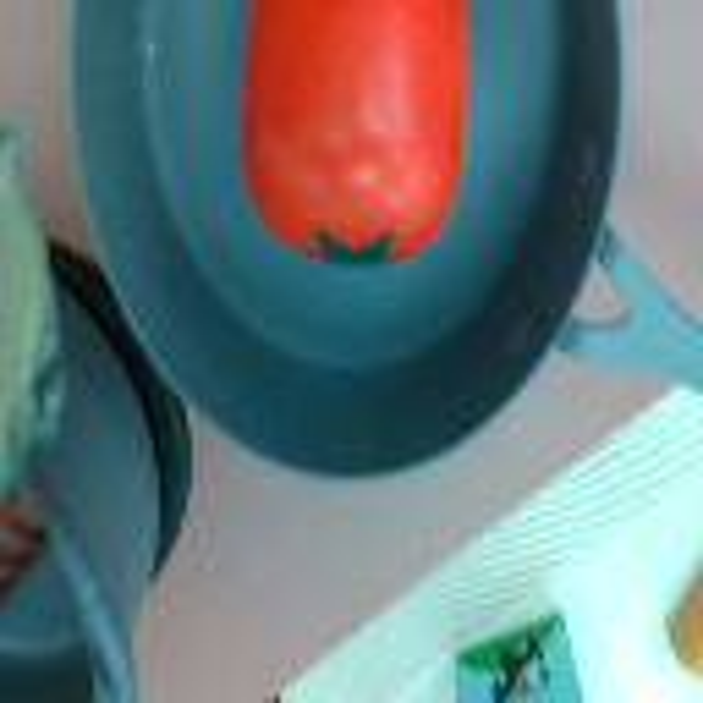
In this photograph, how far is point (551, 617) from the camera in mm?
322

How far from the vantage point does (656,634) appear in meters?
0.337

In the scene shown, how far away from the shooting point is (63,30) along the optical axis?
0.207 meters

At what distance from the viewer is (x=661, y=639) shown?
0.338 metres

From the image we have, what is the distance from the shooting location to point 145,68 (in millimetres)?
211

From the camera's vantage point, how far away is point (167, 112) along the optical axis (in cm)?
21.7

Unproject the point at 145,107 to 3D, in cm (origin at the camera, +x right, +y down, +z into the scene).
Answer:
(-6.5, -6.0, 21.4)

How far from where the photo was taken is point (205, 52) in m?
0.213

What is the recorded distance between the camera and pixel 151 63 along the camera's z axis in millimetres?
211

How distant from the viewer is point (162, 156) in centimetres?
22.0

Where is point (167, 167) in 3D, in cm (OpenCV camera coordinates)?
(-6.0, -4.7, 22.1)
